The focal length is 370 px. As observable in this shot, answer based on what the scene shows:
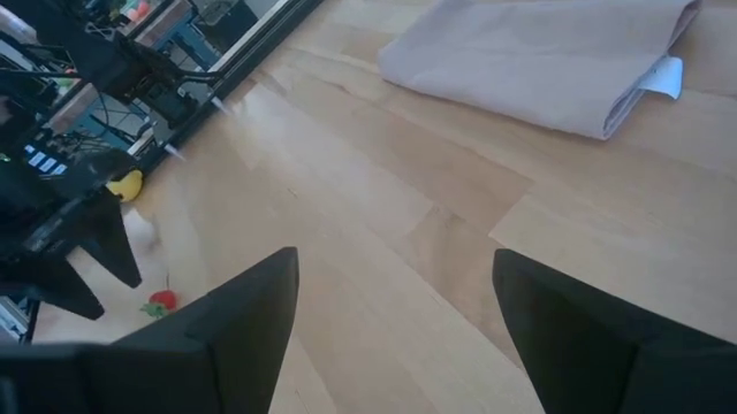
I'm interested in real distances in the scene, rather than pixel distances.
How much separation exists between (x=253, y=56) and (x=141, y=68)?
0.183m

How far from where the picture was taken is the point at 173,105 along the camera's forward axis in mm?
592

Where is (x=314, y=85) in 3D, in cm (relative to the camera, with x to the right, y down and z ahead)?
(-6.7, -15.9, 48.6)

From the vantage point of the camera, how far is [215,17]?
226.7 centimetres

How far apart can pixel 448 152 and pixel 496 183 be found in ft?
0.178

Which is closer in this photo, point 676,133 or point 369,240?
point 676,133

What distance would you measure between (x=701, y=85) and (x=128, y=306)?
1.781 feet

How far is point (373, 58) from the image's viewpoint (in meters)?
0.445

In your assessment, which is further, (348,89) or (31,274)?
(348,89)

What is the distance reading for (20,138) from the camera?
5.262 ft

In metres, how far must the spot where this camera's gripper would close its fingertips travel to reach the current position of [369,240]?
0.178

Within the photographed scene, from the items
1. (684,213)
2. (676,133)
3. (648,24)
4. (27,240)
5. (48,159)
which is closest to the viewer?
(684,213)

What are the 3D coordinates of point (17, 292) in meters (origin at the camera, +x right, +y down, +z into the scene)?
(-0.277, 0.068, 0.294)

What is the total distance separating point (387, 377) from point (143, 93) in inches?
21.86

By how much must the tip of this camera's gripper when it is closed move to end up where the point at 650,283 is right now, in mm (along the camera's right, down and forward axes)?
(126, 18, 69)

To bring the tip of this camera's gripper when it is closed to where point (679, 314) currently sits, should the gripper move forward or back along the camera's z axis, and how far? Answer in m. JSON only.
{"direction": "forward", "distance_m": 0.056}

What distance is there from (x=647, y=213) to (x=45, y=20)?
25.86 inches

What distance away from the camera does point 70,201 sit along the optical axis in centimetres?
29.1

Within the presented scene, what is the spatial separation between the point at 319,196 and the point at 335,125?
0.095m

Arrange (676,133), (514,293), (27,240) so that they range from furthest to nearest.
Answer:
1. (27,240)
2. (676,133)
3. (514,293)

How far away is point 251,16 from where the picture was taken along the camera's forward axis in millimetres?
2446

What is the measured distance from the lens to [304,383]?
0.247 m

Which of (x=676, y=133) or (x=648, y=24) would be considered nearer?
(x=676, y=133)

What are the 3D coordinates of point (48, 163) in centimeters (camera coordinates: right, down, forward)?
(-141.6, -19.5, 165.1)

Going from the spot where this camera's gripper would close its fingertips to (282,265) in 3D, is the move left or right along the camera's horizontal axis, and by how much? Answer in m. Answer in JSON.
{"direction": "left", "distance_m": 0.031}

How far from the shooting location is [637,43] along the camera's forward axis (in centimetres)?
23.9

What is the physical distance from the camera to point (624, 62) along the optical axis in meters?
0.239
